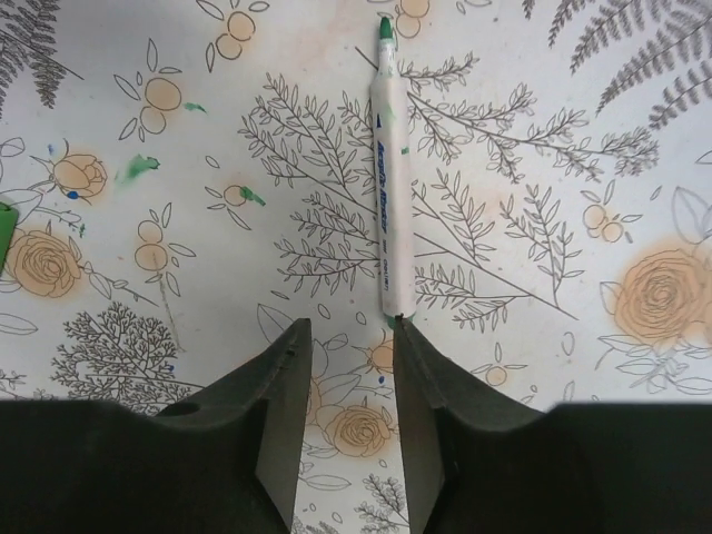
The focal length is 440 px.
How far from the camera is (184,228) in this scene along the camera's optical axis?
168 mm

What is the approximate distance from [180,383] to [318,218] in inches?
3.63

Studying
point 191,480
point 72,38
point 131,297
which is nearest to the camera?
point 191,480

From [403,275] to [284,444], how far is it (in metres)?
0.091

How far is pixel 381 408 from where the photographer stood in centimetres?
19.1

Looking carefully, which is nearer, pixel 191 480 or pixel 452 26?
pixel 191 480

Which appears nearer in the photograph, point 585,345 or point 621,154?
point 621,154

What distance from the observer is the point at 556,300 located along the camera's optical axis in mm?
180

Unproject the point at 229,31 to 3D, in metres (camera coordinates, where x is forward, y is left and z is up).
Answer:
(0.150, 0.044, 0.083)

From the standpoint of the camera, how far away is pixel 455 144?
0.534 feet

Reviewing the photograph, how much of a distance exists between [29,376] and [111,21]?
14.5 cm

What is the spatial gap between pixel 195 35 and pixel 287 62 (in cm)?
3.3

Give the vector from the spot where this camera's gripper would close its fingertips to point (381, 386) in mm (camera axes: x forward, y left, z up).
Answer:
(39, -12, -30)

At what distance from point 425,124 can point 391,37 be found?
1.25 inches

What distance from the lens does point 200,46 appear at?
151 millimetres

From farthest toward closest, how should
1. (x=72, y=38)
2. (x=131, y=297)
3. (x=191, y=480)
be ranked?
1. (x=131, y=297)
2. (x=72, y=38)
3. (x=191, y=480)

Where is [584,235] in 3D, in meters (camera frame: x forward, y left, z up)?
(0.174, -0.091, 0.015)

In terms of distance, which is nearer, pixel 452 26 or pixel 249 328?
pixel 452 26

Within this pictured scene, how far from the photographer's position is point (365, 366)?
186 millimetres

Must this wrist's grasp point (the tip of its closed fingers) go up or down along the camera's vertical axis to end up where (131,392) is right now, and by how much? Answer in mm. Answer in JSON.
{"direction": "down", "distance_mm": 32}

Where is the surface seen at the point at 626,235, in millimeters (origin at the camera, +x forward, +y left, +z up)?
(174, -109, 15)

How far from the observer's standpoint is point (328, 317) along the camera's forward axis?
17.9 centimetres

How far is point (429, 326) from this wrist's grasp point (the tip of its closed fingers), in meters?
0.046

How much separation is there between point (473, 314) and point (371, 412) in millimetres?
62

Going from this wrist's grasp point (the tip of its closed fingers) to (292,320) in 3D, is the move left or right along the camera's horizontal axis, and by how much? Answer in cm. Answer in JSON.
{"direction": "left", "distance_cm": 2.5}

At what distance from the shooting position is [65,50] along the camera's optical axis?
0.493 feet

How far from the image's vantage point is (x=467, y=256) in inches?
6.87
